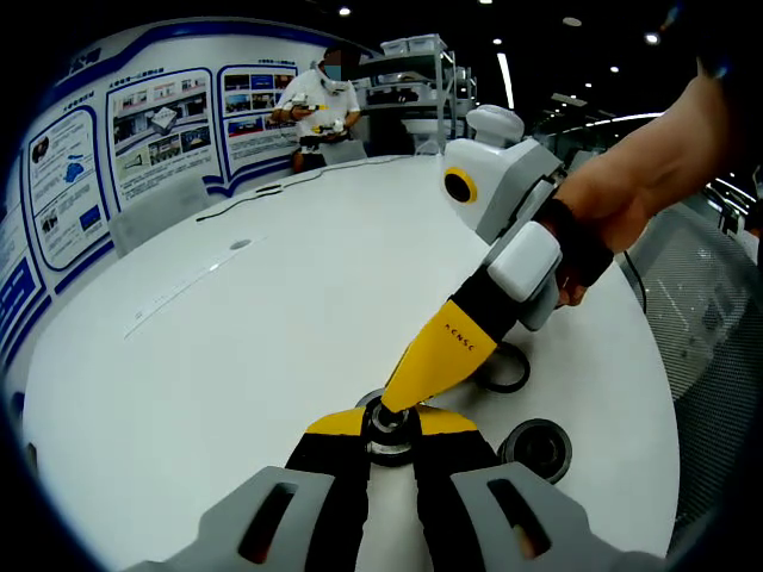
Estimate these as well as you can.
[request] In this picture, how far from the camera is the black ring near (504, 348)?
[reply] Roughly 17.5 cm.
